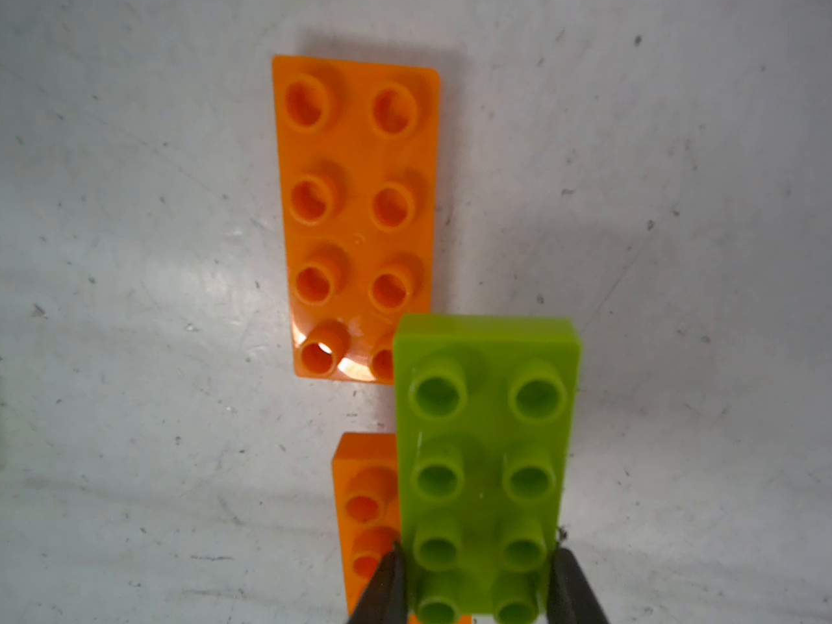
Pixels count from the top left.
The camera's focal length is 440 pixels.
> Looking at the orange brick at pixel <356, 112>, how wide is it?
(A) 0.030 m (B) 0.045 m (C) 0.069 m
(A)
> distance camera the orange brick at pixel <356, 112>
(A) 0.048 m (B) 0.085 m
(B)
